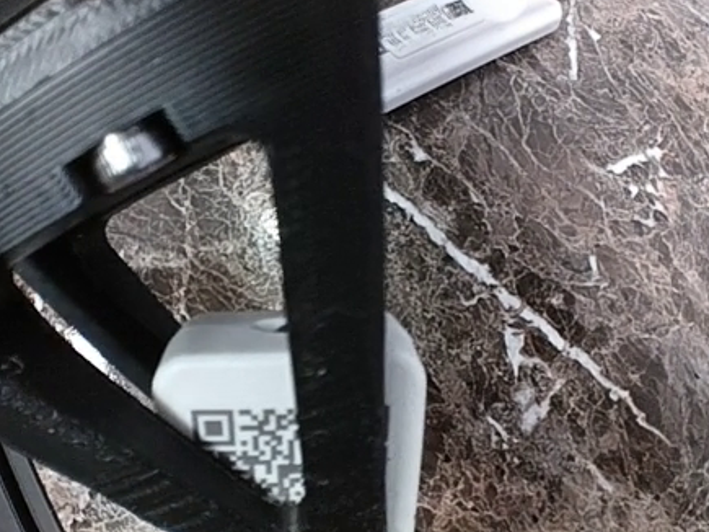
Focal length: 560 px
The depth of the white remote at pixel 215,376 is 6.6 centimetres.
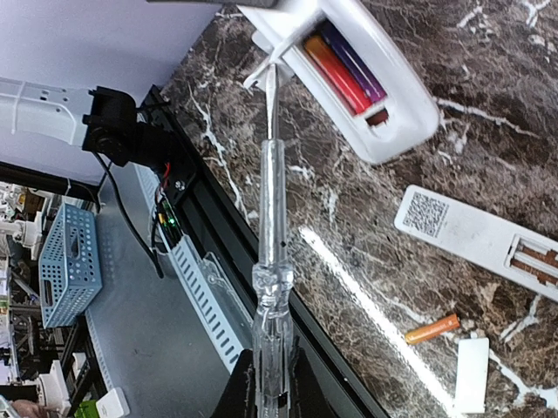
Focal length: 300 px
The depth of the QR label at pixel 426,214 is 19.4 centimetres.
